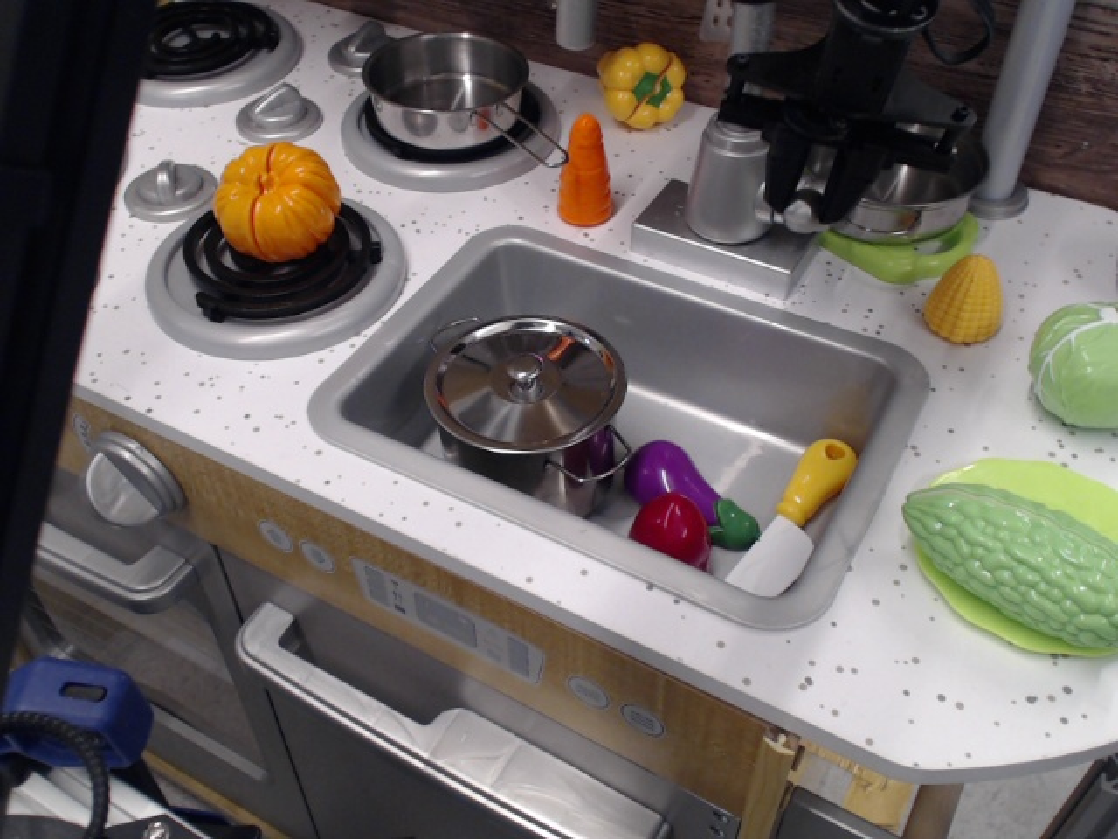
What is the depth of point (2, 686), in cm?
18.6
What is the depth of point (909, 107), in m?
0.43
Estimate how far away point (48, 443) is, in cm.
17.0
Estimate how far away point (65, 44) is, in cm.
14.3
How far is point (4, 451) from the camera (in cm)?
16.4
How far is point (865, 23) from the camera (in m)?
0.39
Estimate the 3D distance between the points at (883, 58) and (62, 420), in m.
0.35
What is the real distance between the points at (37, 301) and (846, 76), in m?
0.35
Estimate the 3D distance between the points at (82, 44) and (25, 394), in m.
0.05
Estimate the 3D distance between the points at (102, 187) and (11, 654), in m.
0.09
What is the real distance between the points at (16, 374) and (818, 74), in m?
0.37
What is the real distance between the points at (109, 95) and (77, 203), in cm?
1.6
